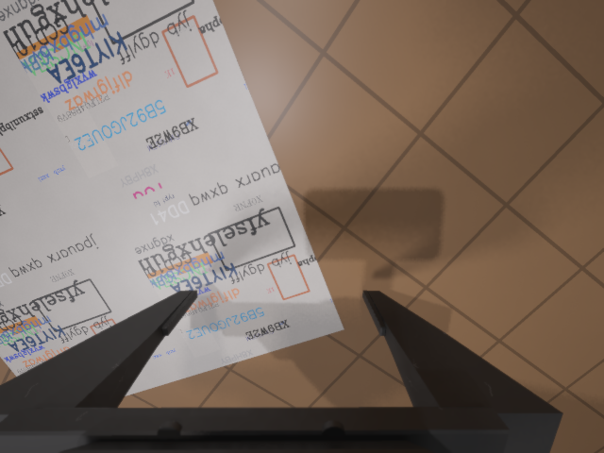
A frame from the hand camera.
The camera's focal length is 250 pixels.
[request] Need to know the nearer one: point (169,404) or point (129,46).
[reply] That's point (129,46).
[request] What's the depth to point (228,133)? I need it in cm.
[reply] That's 11.8 cm.
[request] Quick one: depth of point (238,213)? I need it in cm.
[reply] About 12.9 cm from the camera.
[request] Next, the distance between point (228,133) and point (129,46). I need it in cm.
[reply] Just about 5.5 cm.
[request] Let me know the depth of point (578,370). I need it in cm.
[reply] Around 14.7 cm.
